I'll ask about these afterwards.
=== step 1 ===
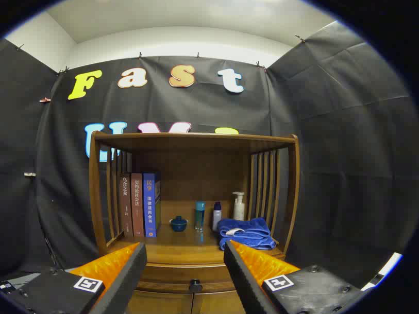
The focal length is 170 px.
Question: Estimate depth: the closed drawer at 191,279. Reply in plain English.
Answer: The closed drawer at 191,279 has a depth from the camera of 13.4 inches.

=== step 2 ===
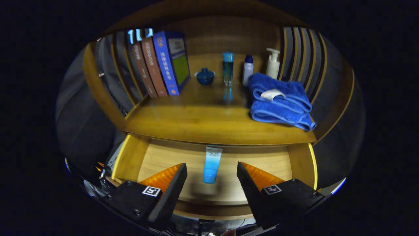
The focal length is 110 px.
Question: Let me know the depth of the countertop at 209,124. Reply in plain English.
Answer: From where the picture was taken, the countertop at 209,124 is about 9.5 inches away.

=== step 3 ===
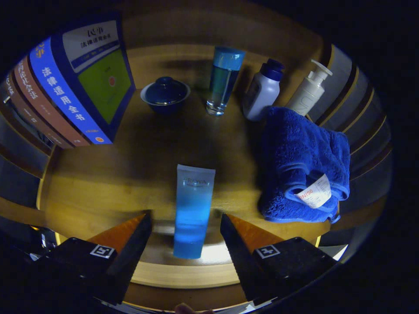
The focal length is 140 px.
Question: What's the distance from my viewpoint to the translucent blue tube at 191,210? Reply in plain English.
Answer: The camera sees the translucent blue tube at 191,210 at a depth of 5.3 inches.

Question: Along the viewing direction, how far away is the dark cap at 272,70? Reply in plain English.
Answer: From where the picture was taken, the dark cap at 272,70 is about 5.8 inches away.

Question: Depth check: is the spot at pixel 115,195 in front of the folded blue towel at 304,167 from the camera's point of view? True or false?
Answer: False

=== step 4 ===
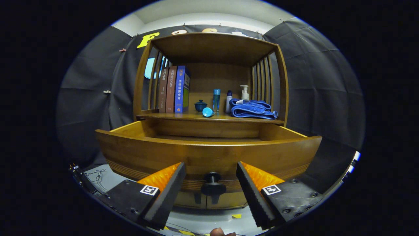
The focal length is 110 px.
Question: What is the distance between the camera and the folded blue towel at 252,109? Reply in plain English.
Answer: The camera is separated from the folded blue towel at 252,109 by 14.4 inches.

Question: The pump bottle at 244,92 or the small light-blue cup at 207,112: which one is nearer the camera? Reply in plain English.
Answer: For the pump bottle at 244,92 versus the small light-blue cup at 207,112, closer to the camera is the small light-blue cup.

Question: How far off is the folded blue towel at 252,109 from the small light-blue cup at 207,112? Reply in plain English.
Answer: The real-world distance between the small light-blue cup at 207,112 and the folded blue towel at 252,109 is approximately 6.3 inches.

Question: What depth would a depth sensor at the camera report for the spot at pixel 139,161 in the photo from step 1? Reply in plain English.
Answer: In camera coordinates, the spot at pixel 139,161 in the photo from step 1 has a depth of 27.4 inches.

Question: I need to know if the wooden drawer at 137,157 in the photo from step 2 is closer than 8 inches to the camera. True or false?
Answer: False

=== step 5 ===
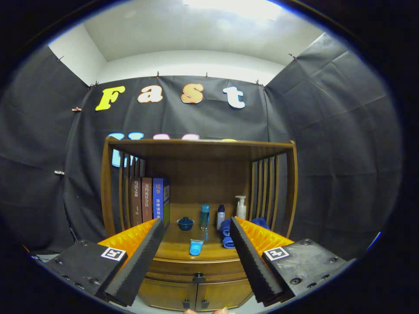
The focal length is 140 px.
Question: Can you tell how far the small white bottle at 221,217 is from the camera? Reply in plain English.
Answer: Along the camera's viewing axis, the small white bottle at 221,217 is 21.8 inches out.

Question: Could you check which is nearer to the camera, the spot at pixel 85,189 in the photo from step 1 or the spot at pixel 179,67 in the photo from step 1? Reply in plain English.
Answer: Of the two, the spot at pixel 85,189 in the photo from step 1 and the spot at pixel 179,67 in the photo from step 1, the one nearest the camera is the spot at pixel 85,189 in the photo from step 1.

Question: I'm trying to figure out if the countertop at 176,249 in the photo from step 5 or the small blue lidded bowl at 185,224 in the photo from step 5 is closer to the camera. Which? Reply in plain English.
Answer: Of the countertop at 176,249 in the photo from step 5 and the small blue lidded bowl at 185,224 in the photo from step 5, the lower depth value goes to the countertop.

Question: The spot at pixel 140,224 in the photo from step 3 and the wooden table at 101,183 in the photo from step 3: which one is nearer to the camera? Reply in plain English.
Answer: Between the spot at pixel 140,224 in the photo from step 3 and the wooden table at 101,183 in the photo from step 3, the lens is nearest to the spot at pixel 140,224 in the photo from step 3.

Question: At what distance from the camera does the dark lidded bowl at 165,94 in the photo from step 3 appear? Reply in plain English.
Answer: By my estimate, the dark lidded bowl at 165,94 in the photo from step 3 is 7.1 inches from the camera.

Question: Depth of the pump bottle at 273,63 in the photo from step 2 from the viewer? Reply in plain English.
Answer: From where the picture was taken, the pump bottle at 273,63 in the photo from step 2 is about 10.6 inches away.

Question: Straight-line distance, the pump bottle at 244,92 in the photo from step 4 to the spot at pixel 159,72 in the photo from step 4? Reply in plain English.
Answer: Straight-line distance, the pump bottle at 244,92 in the photo from step 4 to the spot at pixel 159,72 in the photo from step 4: 18.6 inches.

